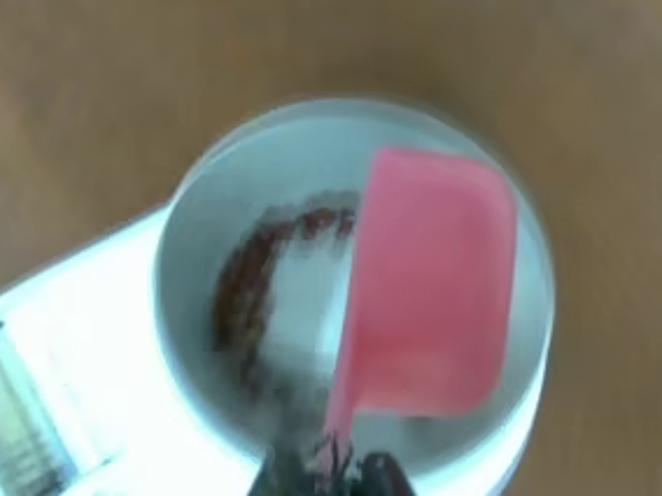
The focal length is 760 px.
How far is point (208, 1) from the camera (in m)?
0.356
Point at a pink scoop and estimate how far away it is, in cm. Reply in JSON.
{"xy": [423, 352], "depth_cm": 10.9}
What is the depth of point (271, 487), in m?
0.080
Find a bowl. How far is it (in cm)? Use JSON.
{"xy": [292, 157], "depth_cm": 26.1}
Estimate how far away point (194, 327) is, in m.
0.238
